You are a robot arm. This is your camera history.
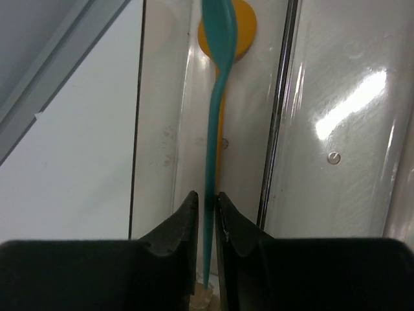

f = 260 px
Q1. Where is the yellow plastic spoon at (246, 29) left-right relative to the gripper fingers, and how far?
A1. Right by 27 millimeters.

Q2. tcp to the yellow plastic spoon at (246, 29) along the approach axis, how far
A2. 92 millimeters.

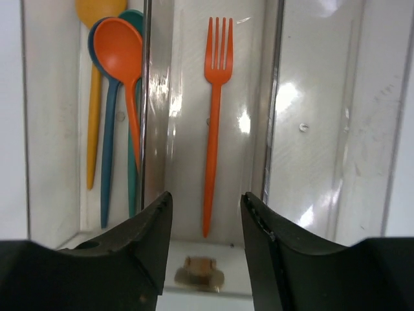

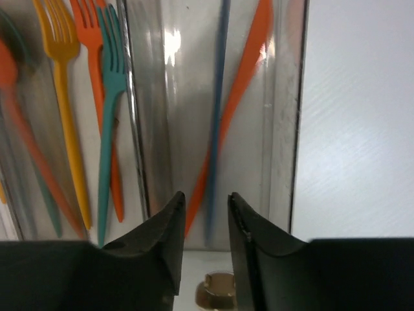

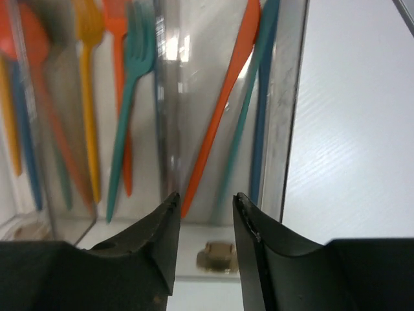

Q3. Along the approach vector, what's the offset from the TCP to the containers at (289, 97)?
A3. 87 millimeters.

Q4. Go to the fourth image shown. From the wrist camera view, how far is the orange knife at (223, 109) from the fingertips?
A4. 83 millimeters.

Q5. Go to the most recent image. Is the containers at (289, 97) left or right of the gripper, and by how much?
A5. Right by 66 millimeters.

